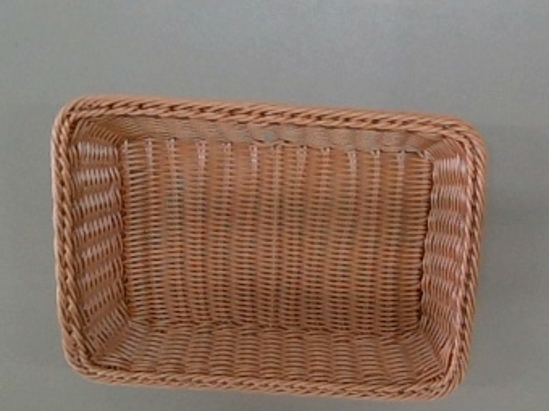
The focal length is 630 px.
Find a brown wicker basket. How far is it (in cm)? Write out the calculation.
Pixel: (255, 247)
Opposite edges: (57, 236), (476, 260)
Span in pixels = sqrt((476 - 57)**2 + (260 - 236)**2) = 420 px
Physical span ~ 34.3 cm
Depth = focal length * physical span / span in pixels = 630 * 34.3 / 420 = 51.5 cm
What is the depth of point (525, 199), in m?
0.56
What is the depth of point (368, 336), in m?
0.59
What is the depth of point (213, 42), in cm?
53.3
